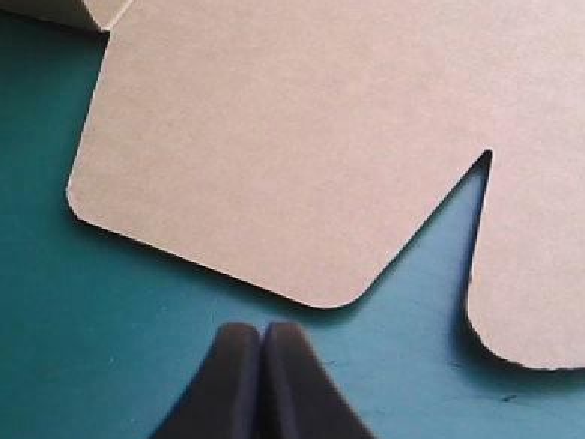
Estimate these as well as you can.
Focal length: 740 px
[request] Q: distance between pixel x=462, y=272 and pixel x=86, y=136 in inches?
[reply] 6.3
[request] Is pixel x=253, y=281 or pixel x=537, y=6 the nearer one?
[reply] pixel x=253, y=281
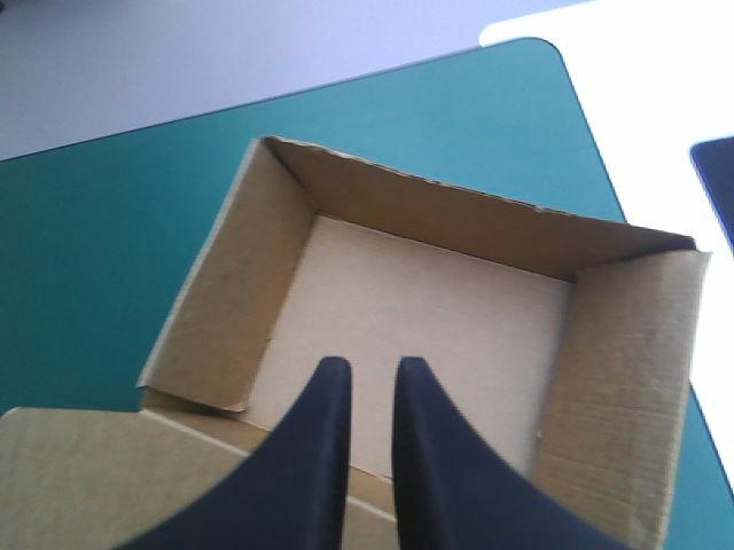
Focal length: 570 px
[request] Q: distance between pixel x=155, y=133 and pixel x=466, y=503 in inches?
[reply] 21.1
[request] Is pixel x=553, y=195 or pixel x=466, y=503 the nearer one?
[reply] pixel x=466, y=503
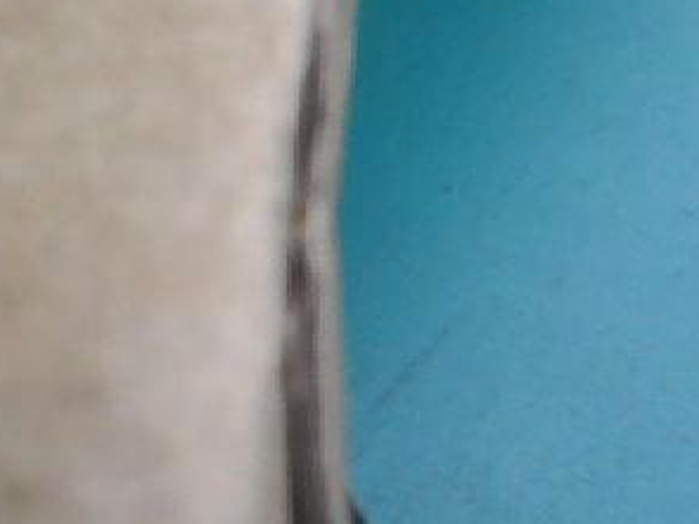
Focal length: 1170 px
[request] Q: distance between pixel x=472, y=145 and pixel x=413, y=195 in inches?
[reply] 0.8
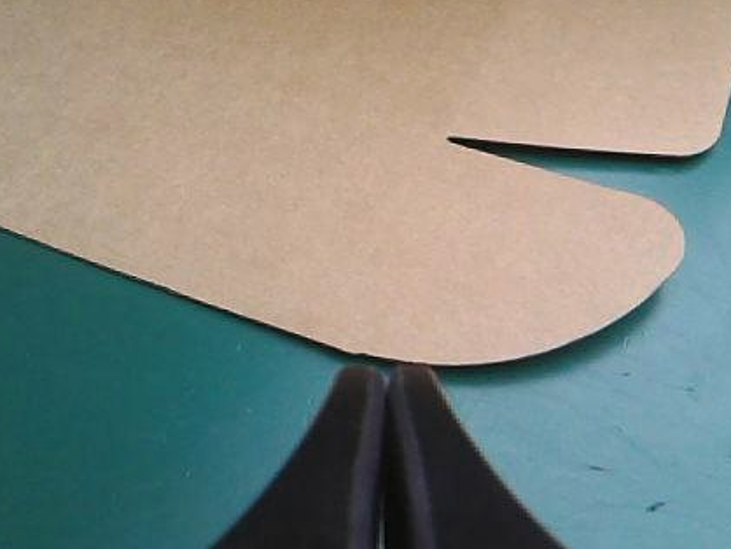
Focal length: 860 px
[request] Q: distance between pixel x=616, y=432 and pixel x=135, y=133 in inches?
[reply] 8.0
